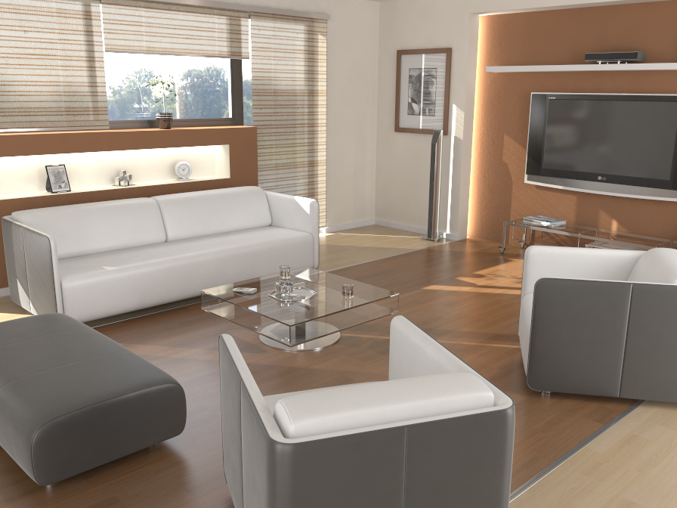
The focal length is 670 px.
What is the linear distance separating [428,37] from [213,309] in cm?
421

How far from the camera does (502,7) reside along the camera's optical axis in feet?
21.0

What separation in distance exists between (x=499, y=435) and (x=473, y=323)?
272 cm

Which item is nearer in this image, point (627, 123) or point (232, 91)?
point (627, 123)

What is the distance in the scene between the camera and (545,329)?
3.38 meters

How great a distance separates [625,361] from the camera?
131 inches

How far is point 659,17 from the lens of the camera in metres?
5.62

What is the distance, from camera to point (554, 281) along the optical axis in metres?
3.32

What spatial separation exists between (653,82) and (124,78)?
458 cm

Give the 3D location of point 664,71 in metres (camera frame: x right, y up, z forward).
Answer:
(2.76, 1.55, 5.66)

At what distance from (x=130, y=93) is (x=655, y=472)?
5035mm

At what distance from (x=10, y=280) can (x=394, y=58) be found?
4.62 m

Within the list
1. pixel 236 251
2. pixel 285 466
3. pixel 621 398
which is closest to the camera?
pixel 285 466

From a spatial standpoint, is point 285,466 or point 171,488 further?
point 171,488

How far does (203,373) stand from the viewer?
148 inches

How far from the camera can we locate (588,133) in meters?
6.13

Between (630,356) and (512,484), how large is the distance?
1058 mm

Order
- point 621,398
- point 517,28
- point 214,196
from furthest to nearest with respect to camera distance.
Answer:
1. point 517,28
2. point 214,196
3. point 621,398

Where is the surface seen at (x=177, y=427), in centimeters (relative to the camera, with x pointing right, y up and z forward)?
(-71, -77, 296)

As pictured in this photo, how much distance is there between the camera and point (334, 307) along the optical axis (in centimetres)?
399

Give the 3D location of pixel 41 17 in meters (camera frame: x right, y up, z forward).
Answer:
(-2.23, 1.78, 5.08)

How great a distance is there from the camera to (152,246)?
5.17 metres

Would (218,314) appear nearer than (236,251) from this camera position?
Yes
